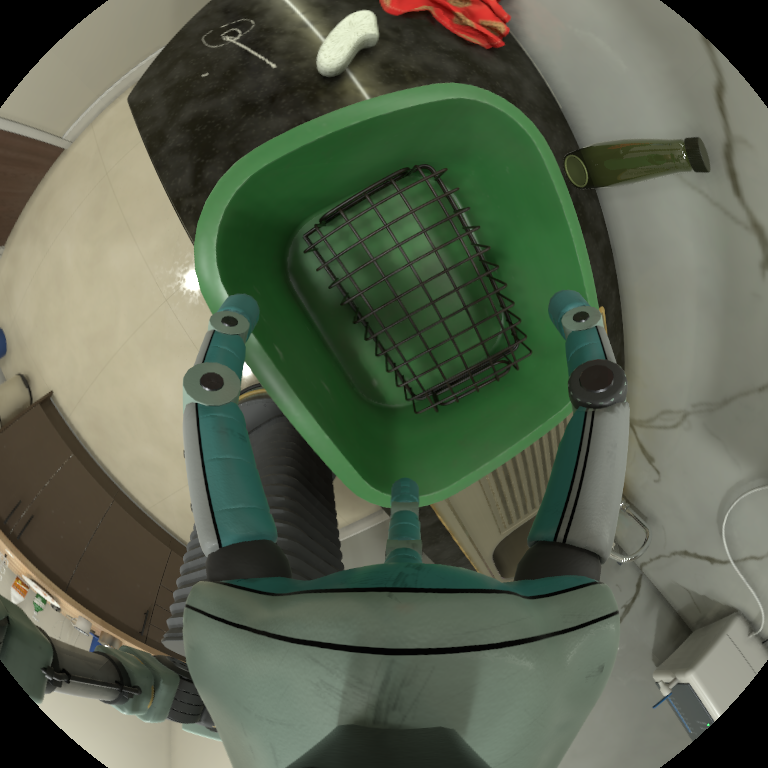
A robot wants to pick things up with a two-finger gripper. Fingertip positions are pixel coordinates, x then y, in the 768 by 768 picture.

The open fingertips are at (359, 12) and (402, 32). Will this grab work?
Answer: No

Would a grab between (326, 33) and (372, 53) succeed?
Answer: Yes

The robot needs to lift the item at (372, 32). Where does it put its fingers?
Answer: [[316, 37], [373, 57]]

